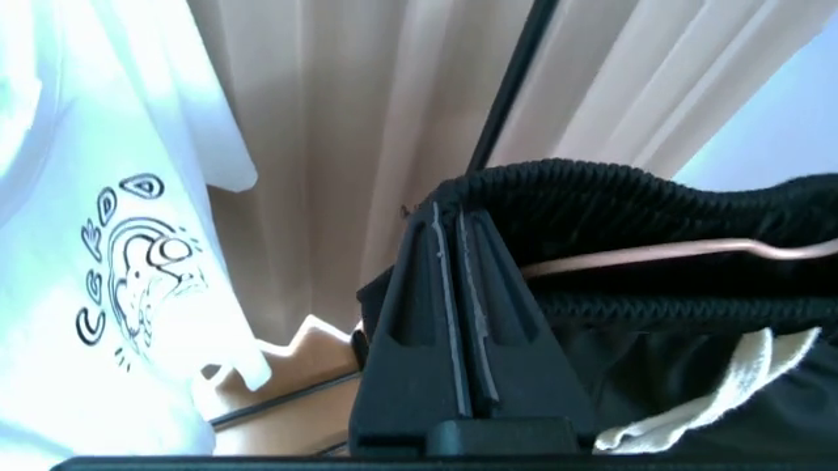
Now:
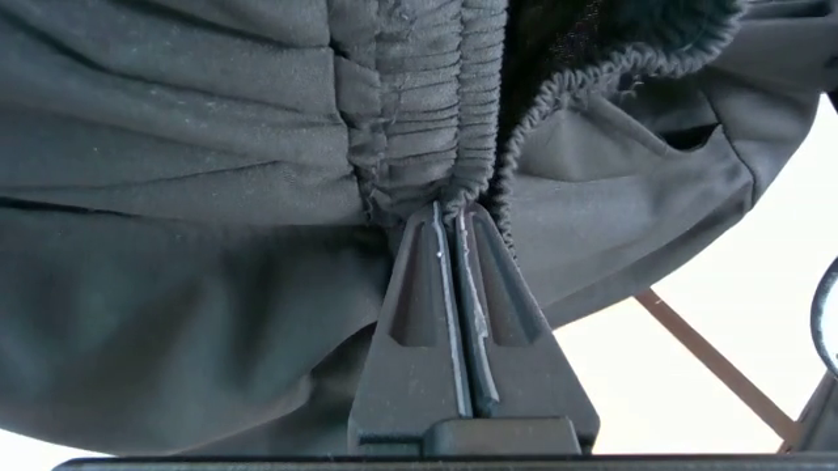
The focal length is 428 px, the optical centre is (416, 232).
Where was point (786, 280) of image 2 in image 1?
out of view
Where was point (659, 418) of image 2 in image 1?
out of view
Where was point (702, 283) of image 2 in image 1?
out of view
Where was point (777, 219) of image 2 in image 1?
out of view
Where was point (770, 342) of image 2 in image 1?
out of view
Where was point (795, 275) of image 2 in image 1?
out of view
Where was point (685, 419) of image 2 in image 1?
out of view
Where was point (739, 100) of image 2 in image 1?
out of view
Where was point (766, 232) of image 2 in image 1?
out of view
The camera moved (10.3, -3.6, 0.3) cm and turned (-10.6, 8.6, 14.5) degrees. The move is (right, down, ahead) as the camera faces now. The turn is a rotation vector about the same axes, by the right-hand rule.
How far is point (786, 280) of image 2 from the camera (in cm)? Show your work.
In image 1: out of view, so can't triangulate
Depth ≈ 108.5 cm
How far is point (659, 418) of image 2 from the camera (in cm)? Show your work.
In image 1: out of view, so can't triangulate
Depth ≈ 126.8 cm
